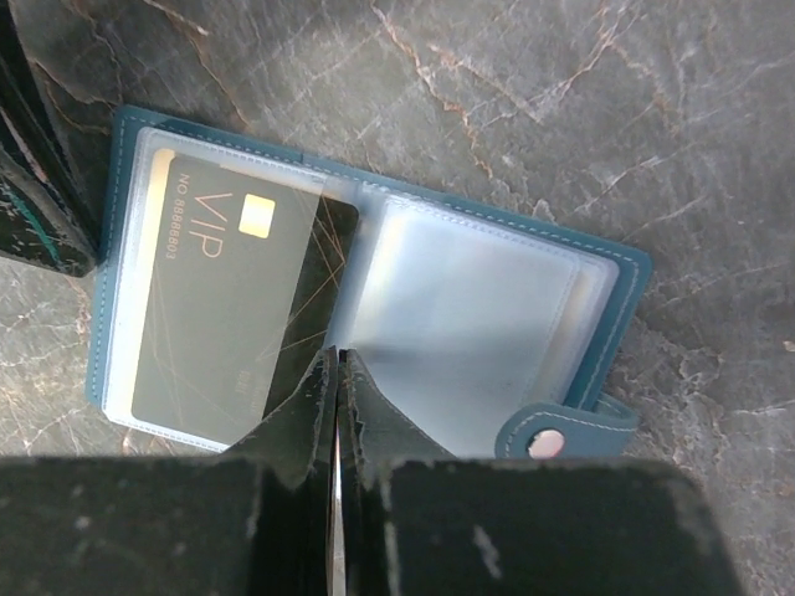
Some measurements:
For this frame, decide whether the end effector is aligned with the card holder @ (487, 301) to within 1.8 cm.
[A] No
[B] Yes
A
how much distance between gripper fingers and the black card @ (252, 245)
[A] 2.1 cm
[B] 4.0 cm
B
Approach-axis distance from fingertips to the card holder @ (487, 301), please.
1.0 cm
